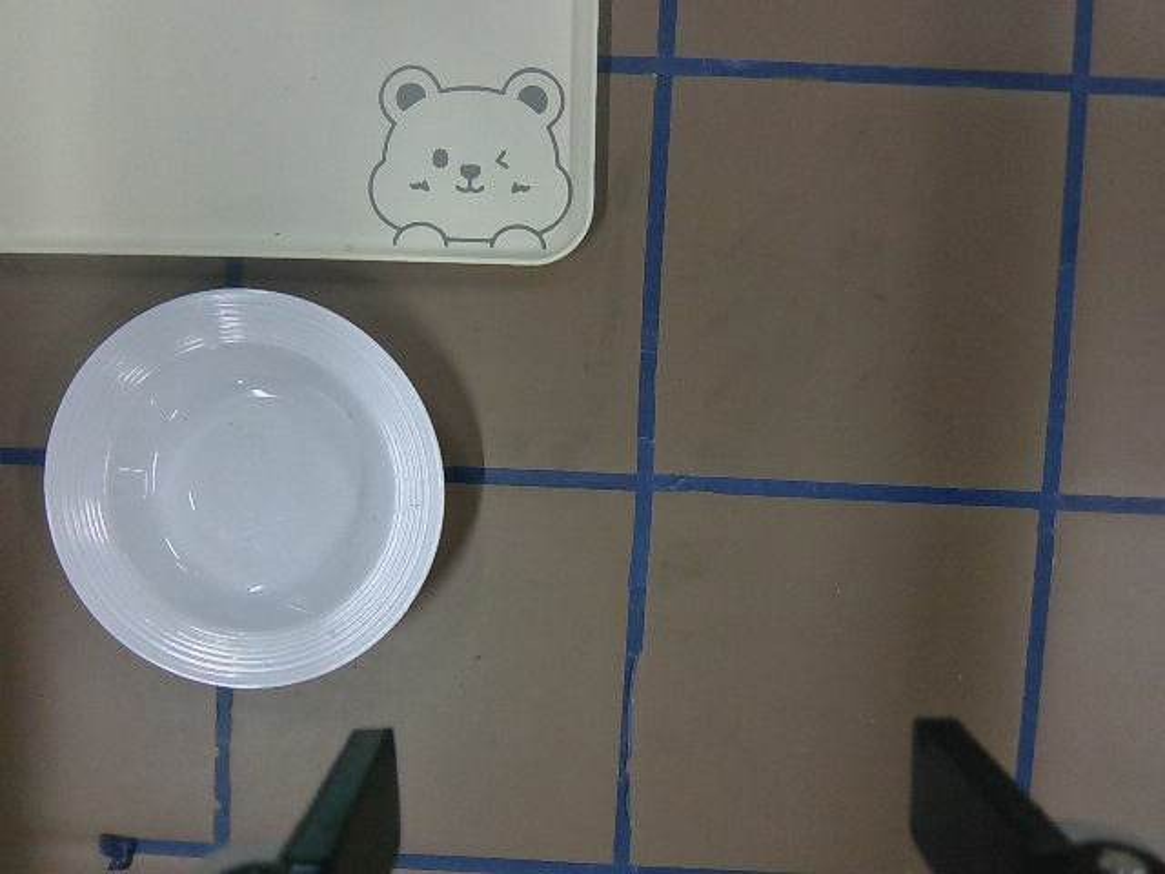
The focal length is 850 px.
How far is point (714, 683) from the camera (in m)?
0.51
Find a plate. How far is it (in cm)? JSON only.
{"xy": [244, 481], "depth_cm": 49.6}
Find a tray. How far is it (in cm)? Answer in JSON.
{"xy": [264, 128], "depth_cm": 48.6}
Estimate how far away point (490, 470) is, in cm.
50.0
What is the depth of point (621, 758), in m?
0.51
